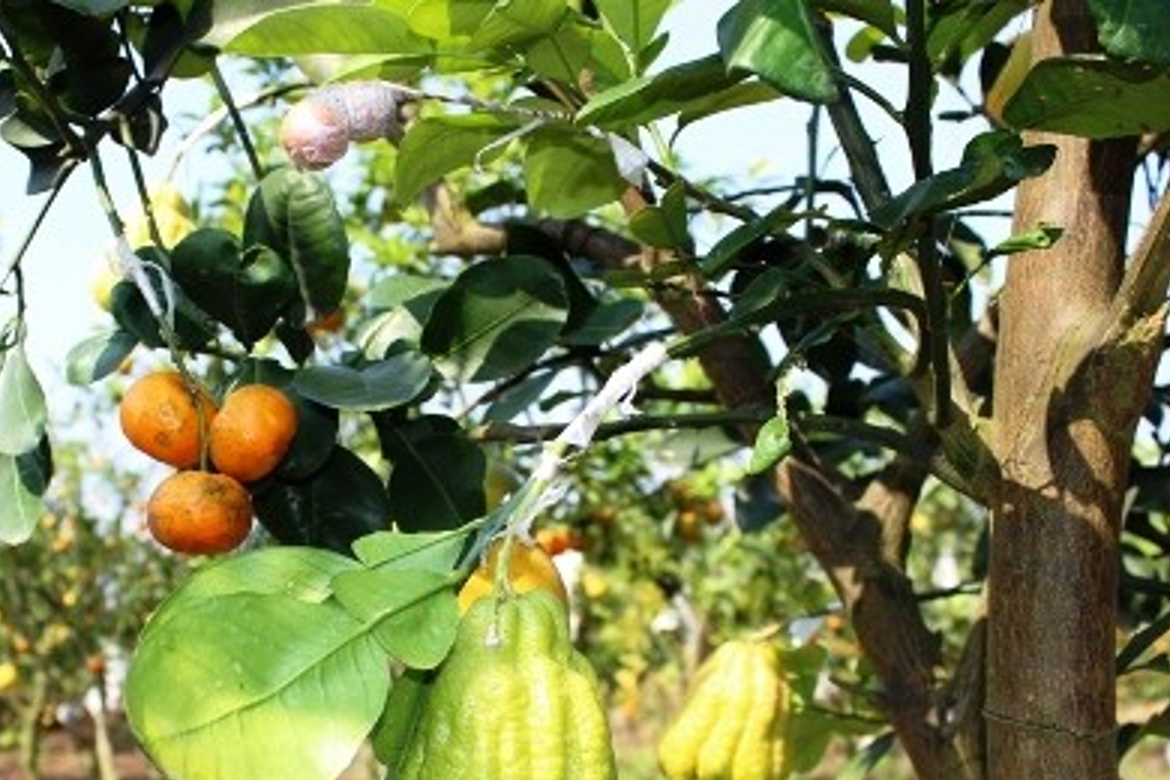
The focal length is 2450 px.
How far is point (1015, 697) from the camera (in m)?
1.491
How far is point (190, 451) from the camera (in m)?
1.423
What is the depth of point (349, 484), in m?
1.457
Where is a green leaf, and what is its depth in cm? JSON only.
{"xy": [256, 697], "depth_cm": 111.1}
